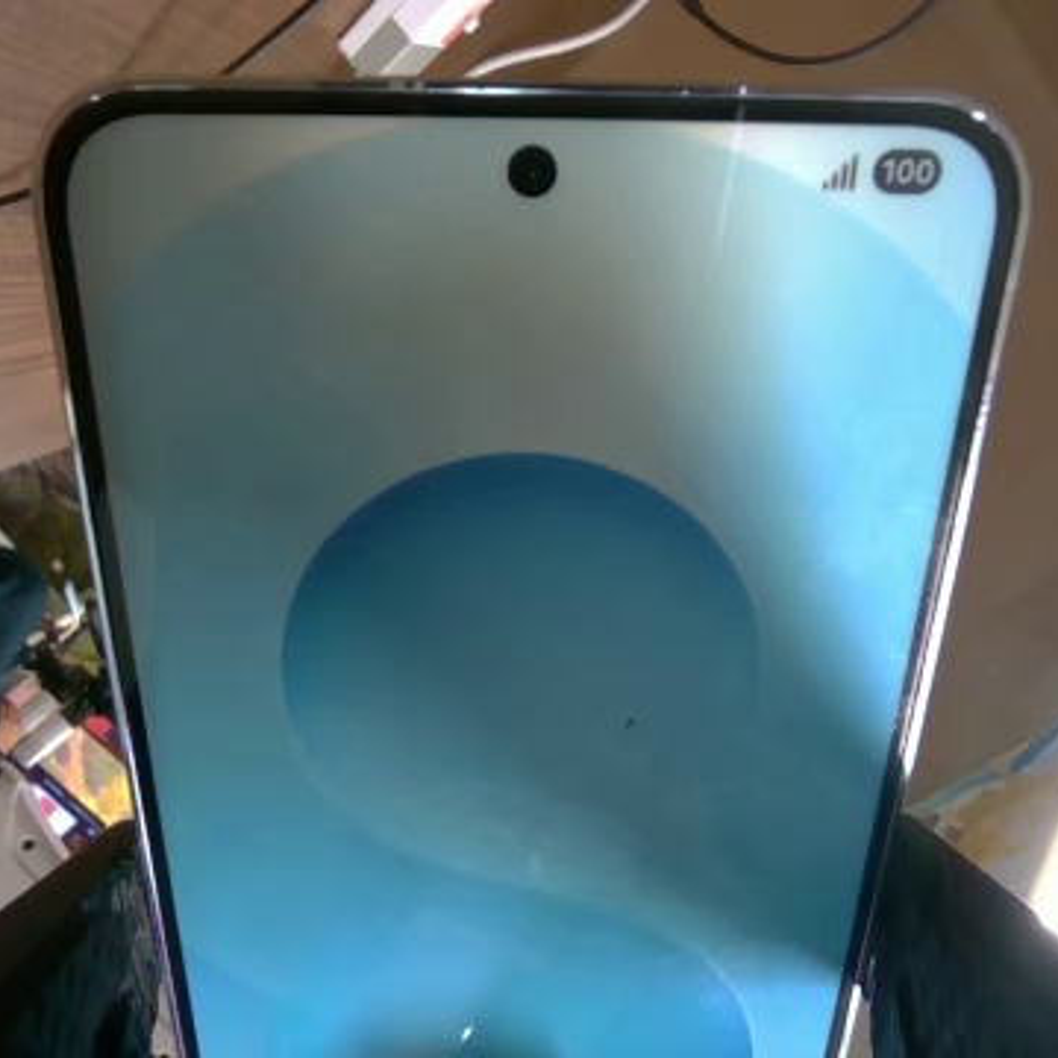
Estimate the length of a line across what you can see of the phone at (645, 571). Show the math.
Physical size ≈ 7.3 cm
Opposite edges: (98, 571), (950, 571)
Size in the image = 950 - 98 = 852 px
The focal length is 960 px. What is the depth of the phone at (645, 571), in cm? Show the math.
Depth = focal length × physical size / size in the image = 960 × 7.3 / 852 = 8.2 cm
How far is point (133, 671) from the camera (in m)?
0.086
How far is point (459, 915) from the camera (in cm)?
9.5
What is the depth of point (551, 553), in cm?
8.2
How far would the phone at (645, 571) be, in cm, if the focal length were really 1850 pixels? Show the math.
Depth = focal length × physical size / size in the image = 1850 × 7.3 / 852 = 15.9 cm
